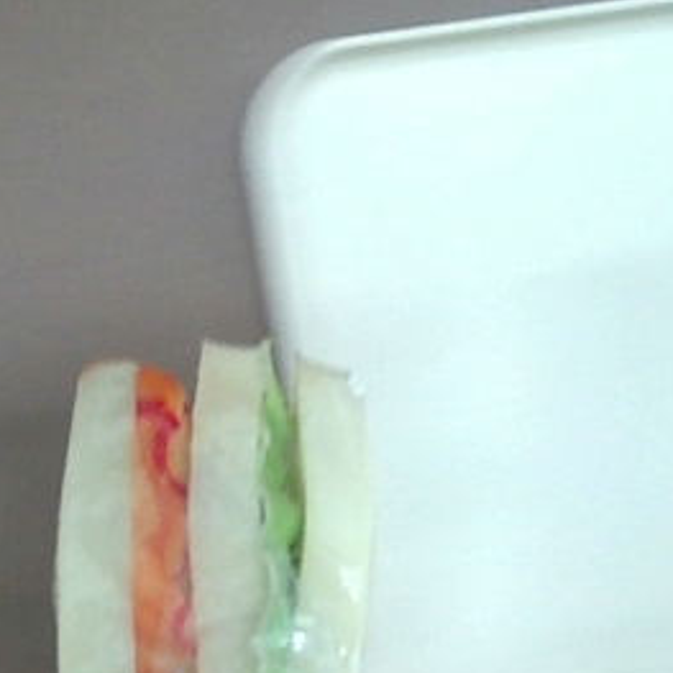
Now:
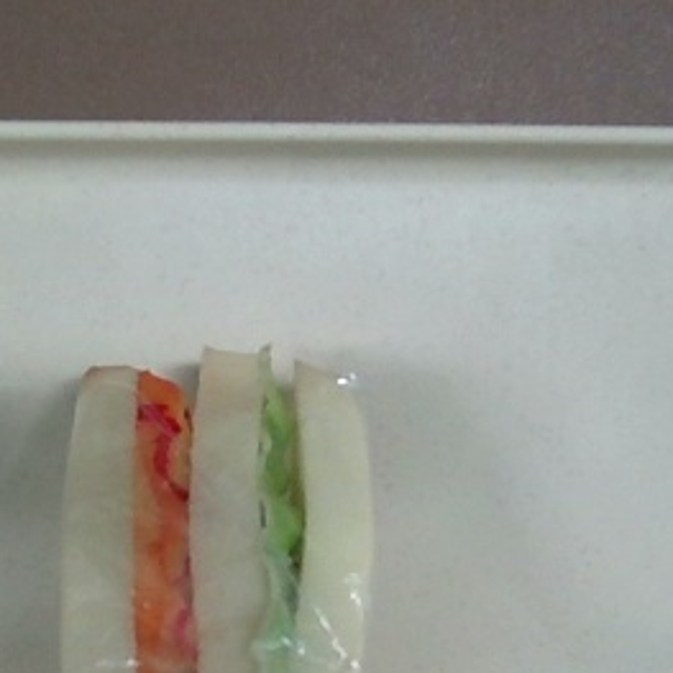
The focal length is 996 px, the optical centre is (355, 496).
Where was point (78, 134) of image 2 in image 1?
[371, 47]
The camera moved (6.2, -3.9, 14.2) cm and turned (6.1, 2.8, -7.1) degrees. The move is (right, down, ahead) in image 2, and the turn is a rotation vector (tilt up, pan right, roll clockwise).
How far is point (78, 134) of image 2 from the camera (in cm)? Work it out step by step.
In image 1: (371, 47)
Lens distortion: small
With the camera's turn undone = (371, 47) rotated by (-6.1, -2.8, 7.1) degrees = (369, 171)
Parallax in x = 369 − 78 = 291 px
Pixels from centre = 369 − 355 = 14 px
Depth = (focal length × move right − pixels from centre × move ahead) ÷ parallax = (996 × 6.2 − 14 × 14.2) ÷ 291 = (6175.2 − 198.8) ÷ 291 = 5976.4 ÷ 291 = 20.5 cm
